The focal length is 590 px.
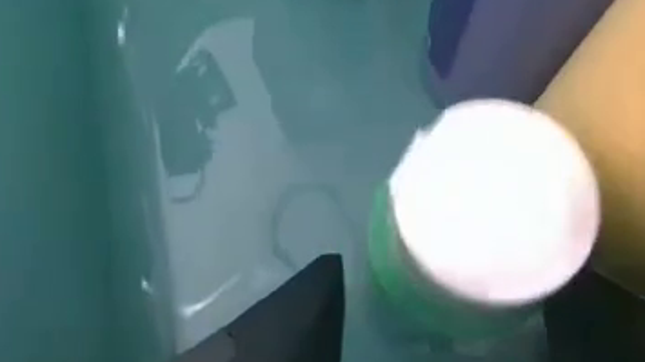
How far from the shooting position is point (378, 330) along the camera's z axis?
167mm

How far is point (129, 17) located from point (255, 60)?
42mm

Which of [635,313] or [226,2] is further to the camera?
[226,2]

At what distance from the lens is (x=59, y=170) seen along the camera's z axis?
0.497ft

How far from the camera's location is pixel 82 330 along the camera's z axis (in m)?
0.144

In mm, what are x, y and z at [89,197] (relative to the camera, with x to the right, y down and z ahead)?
(-60, 4, 163)

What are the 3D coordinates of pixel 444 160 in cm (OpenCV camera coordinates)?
(1.6, -0.3, 7.6)

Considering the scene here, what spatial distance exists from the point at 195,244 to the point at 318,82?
63 mm

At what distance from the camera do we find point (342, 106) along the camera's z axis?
18.7cm

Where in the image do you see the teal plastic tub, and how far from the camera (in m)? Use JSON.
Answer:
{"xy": [4, 135], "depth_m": 0.134}

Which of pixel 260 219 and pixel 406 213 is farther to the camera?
pixel 260 219

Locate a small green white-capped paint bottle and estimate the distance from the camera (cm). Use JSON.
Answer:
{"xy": [484, 228], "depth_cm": 7.3}

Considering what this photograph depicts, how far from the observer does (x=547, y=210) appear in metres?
0.073

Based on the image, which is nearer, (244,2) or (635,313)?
(635,313)

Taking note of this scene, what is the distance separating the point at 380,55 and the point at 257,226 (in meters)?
0.067

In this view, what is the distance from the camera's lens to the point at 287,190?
181 millimetres

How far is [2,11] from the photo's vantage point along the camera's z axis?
0.144 meters

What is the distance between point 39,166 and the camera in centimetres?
14.3
